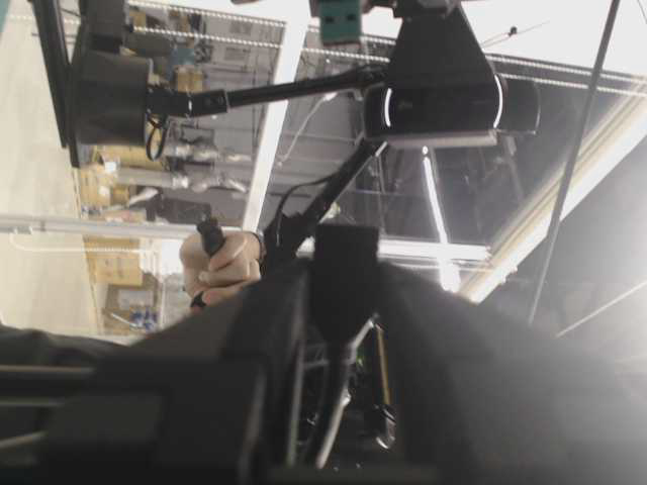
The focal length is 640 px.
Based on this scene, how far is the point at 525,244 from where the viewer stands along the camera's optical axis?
96.47 inches

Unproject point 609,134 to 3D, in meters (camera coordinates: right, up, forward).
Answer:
(0.900, 0.318, 1.946)

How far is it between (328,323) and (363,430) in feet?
0.843

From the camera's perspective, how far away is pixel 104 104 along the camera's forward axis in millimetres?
758

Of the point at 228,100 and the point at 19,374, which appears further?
the point at 228,100

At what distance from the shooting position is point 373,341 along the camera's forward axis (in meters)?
0.399

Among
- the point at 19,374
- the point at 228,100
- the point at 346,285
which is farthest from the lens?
the point at 228,100

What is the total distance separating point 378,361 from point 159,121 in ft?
1.709

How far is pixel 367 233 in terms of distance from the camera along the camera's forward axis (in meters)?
0.156

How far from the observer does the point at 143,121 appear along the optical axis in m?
0.777

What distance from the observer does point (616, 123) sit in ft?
6.289

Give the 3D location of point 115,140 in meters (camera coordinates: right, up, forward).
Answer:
(-0.240, 0.120, 0.785)

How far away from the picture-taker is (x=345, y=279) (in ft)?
0.512

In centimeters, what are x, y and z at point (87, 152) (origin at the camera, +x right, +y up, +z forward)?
(-28.1, 10.9, 80.2)

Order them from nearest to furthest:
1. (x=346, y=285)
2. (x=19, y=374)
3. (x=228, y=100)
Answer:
(x=346, y=285) < (x=19, y=374) < (x=228, y=100)

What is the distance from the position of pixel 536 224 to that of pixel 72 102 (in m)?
1.943

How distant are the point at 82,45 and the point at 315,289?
70.7cm

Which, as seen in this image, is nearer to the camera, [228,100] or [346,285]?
[346,285]

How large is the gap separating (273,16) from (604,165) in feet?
3.716

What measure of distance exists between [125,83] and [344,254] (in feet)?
2.224

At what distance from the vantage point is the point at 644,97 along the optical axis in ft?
5.924

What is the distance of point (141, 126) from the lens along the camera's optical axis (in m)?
0.780
